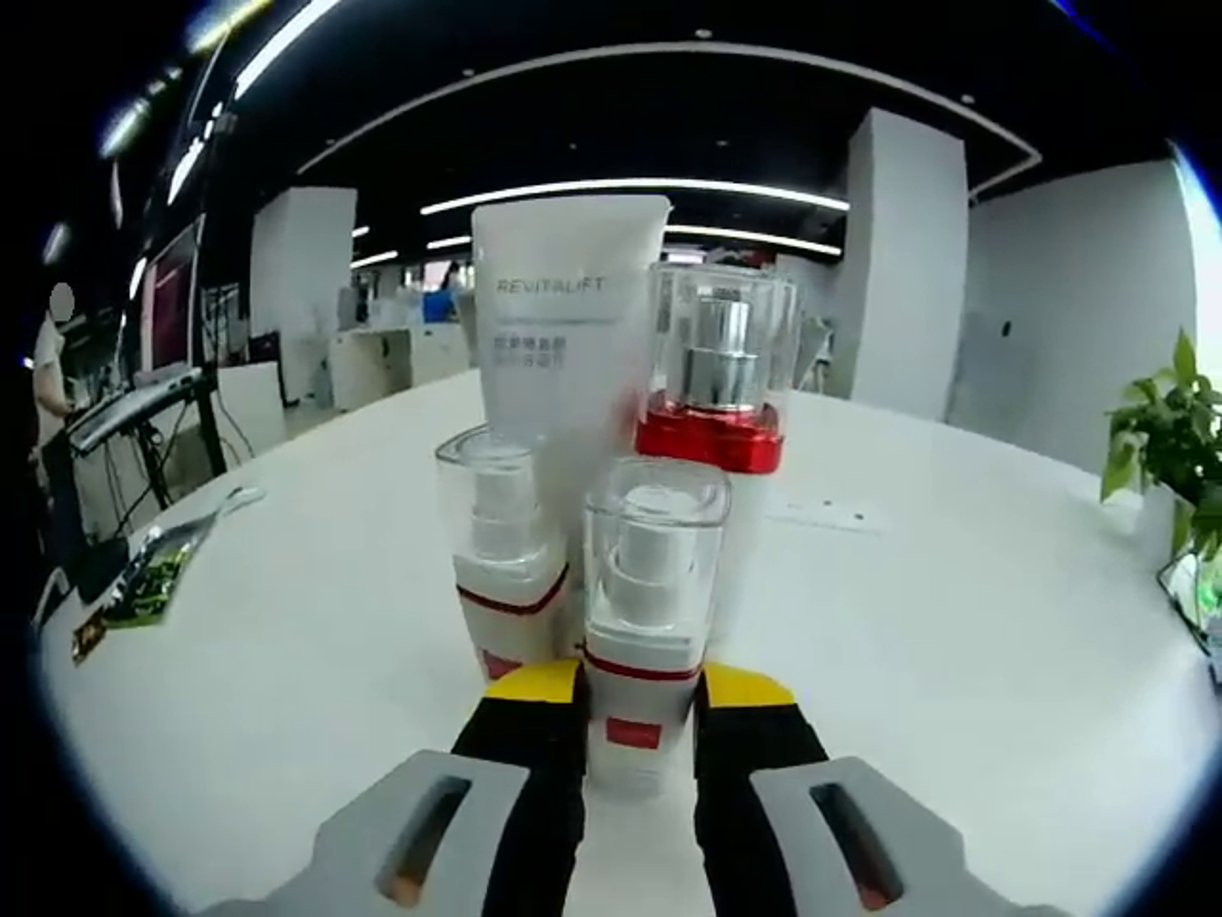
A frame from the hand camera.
the small pump bottle at pixel (650, 623) measured width ... 2.8 centimeters
depth to the red collar at pixel (716, 411) ... 9.9 centimeters
more distant: the white tube at pixel (566, 363) or the small pump bottle at pixel (650, 623) ... The white tube
